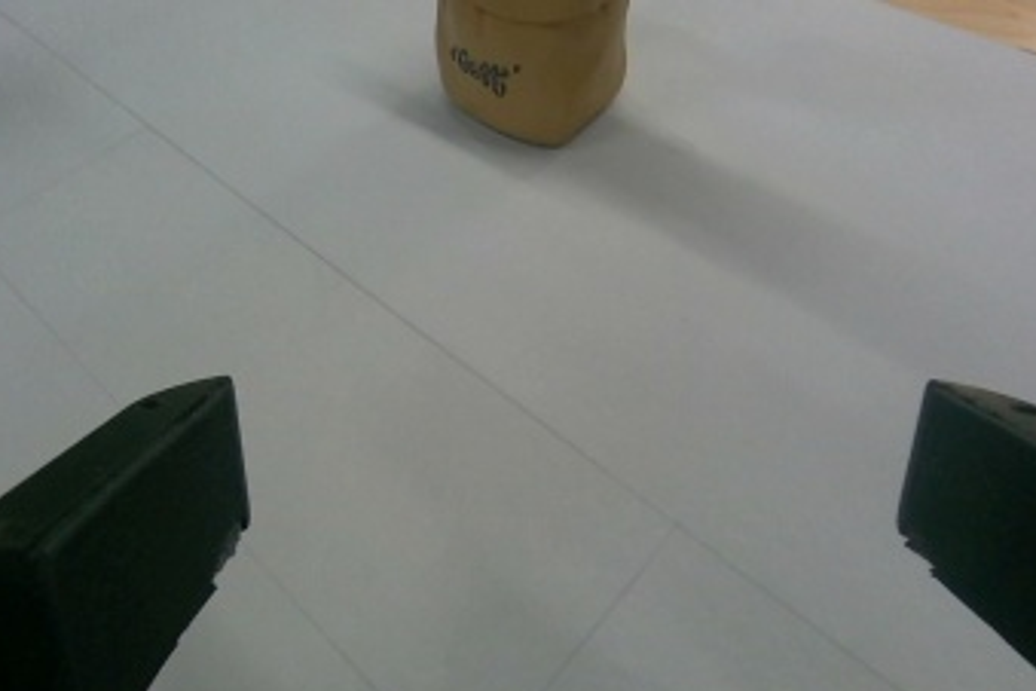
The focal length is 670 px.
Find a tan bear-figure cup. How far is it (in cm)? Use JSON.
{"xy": [530, 53], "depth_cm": 25.6}
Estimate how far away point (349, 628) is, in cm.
19.1
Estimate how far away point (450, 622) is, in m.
0.191
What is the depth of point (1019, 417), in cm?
7.7
